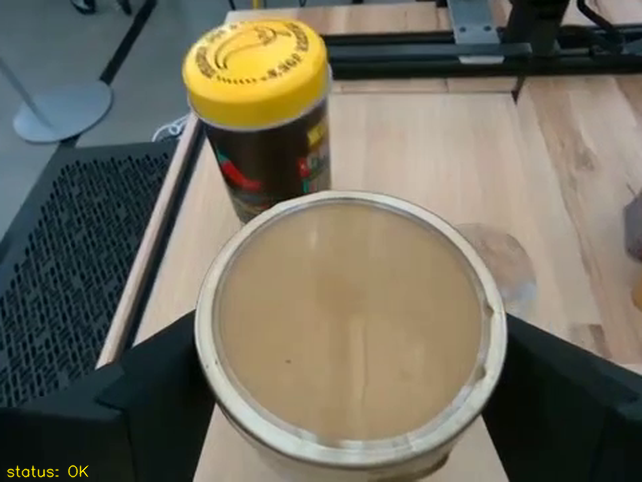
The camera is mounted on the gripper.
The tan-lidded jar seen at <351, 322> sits 3.3 in from the camera.
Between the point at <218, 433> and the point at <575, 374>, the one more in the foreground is the point at <575, 374>.
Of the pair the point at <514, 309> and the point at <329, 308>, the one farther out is the point at <514, 309>.
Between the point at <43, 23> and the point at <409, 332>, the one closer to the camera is the point at <409, 332>.
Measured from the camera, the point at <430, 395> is 2.8 in away.
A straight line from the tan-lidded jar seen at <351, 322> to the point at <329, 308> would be 0.2 in long.
